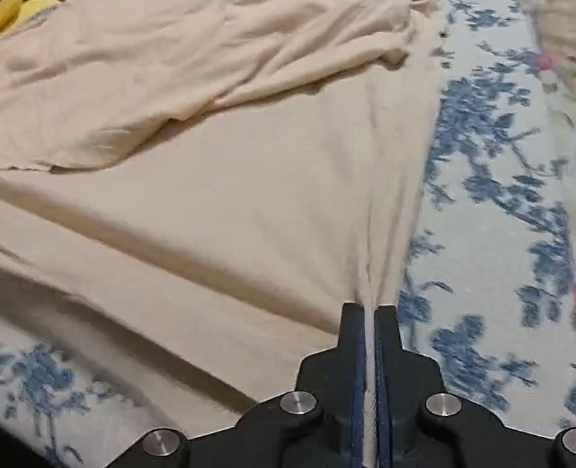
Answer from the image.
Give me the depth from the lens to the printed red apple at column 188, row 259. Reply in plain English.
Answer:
I can't find the printed red apple in this picture.
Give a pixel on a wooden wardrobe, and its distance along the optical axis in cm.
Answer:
I'd need a view that shows the wooden wardrobe, and this one doesn't.
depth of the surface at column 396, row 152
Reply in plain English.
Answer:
About 21 cm.
